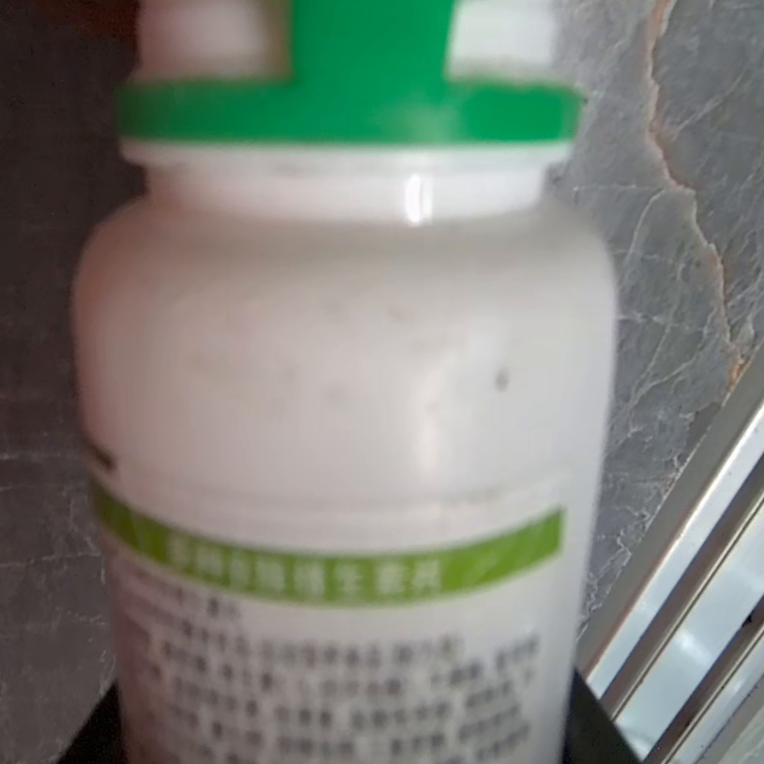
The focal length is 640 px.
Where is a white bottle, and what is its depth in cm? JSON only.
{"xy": [346, 314], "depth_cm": 4.4}
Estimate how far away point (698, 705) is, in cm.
19.5
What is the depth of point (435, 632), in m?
0.047
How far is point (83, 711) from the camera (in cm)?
16.0
